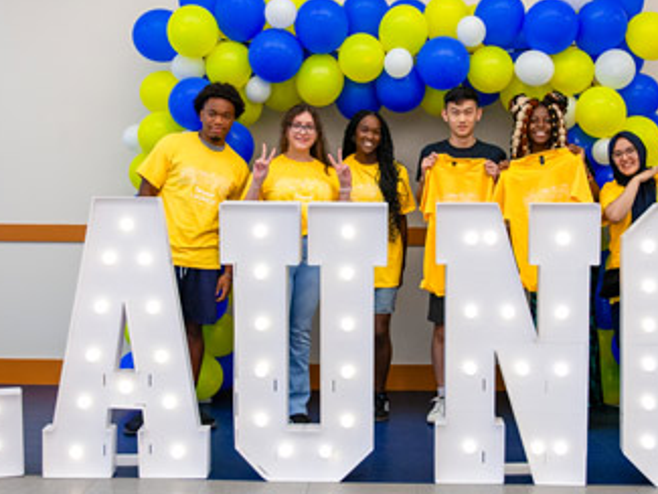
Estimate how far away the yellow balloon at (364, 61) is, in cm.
419.9
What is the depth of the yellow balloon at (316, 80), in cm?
426.2
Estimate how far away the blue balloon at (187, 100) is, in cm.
424.6
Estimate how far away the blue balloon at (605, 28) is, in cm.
434.4
